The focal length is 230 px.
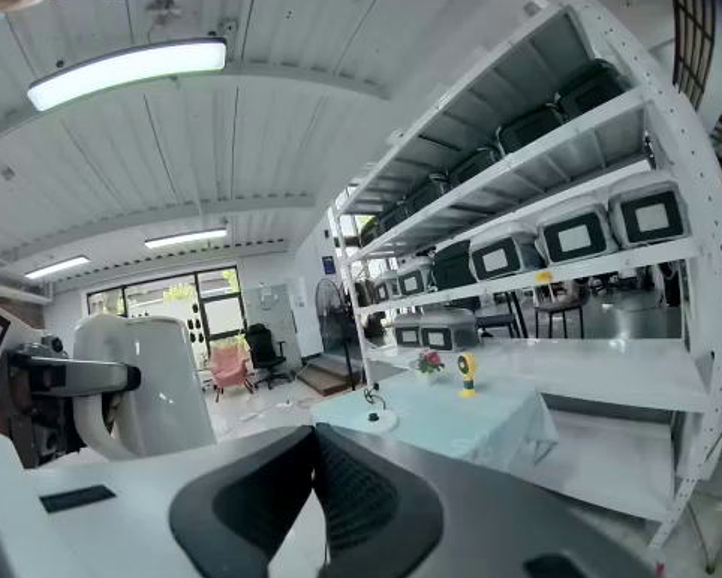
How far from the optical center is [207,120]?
1586 mm

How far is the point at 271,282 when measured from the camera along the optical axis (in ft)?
16.407

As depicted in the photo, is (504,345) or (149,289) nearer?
(504,345)

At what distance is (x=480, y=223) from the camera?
1.562 meters

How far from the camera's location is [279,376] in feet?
12.380

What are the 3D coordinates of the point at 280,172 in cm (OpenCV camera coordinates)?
(-103.6, -161.6, 280.5)

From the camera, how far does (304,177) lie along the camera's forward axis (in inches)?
120.96

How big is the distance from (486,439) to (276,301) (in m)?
4.711

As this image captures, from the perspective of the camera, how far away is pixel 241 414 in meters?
2.455

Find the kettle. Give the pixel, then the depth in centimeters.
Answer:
[147,378], 18.4 centimeters

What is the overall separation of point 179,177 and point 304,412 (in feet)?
10.842

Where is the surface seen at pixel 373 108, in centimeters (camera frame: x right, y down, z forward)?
(18.4, -172.9, 191.1)

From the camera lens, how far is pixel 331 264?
5.804 metres

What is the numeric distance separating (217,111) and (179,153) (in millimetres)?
703

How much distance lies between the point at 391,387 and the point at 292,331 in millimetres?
3987

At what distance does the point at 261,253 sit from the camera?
509.4 cm

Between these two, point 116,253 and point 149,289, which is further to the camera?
point 149,289

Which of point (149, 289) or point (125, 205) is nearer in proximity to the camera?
point (125, 205)
